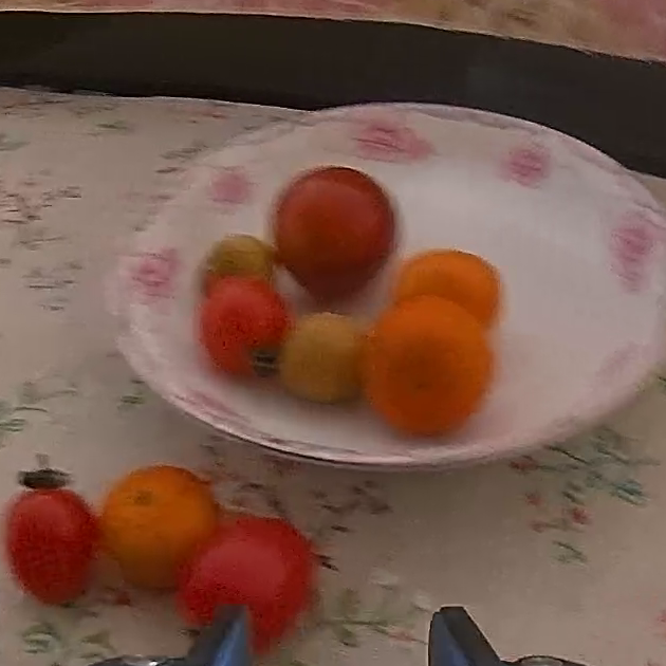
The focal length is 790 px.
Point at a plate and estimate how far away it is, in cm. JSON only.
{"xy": [580, 243], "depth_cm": 25.6}
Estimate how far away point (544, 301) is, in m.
0.248
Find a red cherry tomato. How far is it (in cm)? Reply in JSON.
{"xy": [52, 535], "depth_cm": 18.5}
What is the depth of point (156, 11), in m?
0.344
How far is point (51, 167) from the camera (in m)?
0.346
